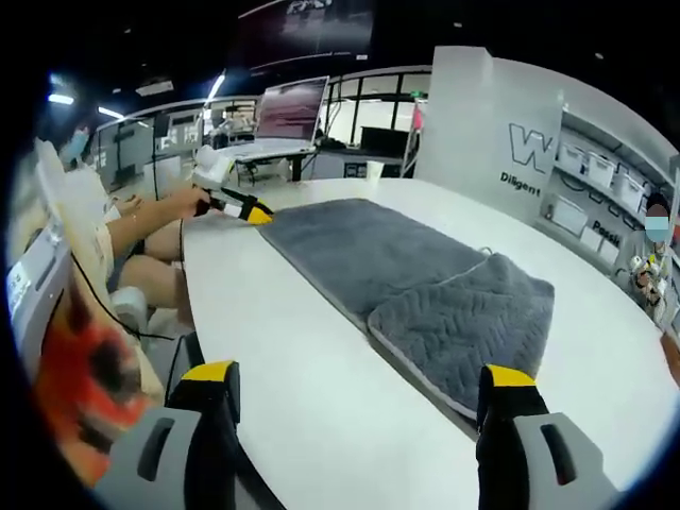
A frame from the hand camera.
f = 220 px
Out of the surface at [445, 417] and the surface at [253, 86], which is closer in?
surface at [445, 417]

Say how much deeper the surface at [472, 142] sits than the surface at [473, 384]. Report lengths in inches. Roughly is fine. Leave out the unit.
78

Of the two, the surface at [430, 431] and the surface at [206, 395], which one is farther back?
surface at [430, 431]

